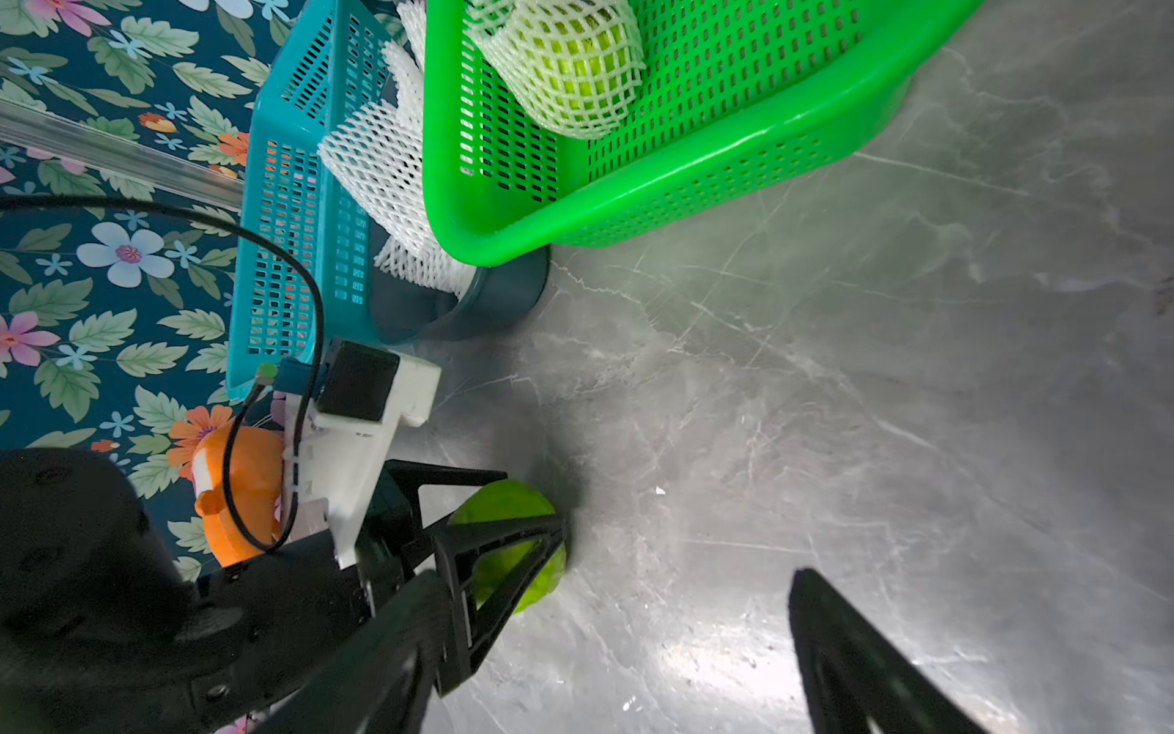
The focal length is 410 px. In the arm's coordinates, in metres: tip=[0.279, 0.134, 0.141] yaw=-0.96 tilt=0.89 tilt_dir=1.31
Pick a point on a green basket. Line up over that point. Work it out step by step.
Green basket: at (760, 49)
Spot straight below the gripper: (782, 513)
Gap right in the image ~ 0.008 m, ignoring height (the point only appears left of the landing spot because of the viewpoint)
Gap up in the image ~ 0.224 m
Image right, in the arm's axes = (cos(yaw), sin(yaw)) = (cos(-0.96), sin(-0.96)) = (0.574, -0.819)
Image up, in the arm's axes = (-sin(yaw), cos(yaw)) = (0.819, 0.574)
Move = gap right * image right + gap up * image up = 0.008 * (0.574, -0.819) + 0.224 * (0.819, 0.574) = (0.188, 0.122) m
New position = tip + move = (0.279, 0.134) + (0.188, 0.122) = (0.467, 0.256) m
Length of the move = sqrt(0.188**2 + 0.122**2) = 0.224 m
Already lined up (within 0.02 m)? 0.224 >= 0.02, so no
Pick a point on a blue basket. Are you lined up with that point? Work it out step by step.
Blue basket: at (328, 240)
Spot straight below the gripper: (782, 513)
Gap right in the image ~ -0.289 m
Gap up in the image ~ 0.169 m
Image right, in the arm's axes = (cos(yaw), sin(yaw)) = (cos(-0.96), sin(-0.96)) = (0.574, -0.819)
Image up, in the arm's axes = (-sin(yaw), cos(yaw)) = (0.819, 0.574)
Move = gap right * image right + gap up * image up = -0.289 * (0.574, -0.819) + 0.169 * (0.819, 0.574) = (-0.027, 0.334) m
New position = tip + move = (0.279, 0.134) + (-0.027, 0.334) = (0.252, 0.468) m
Length of the move = sqrt((-0.027)**2 + 0.334**2) = 0.335 m
Lined up (within 0.02 m)? 0.335 >= 0.02, so no
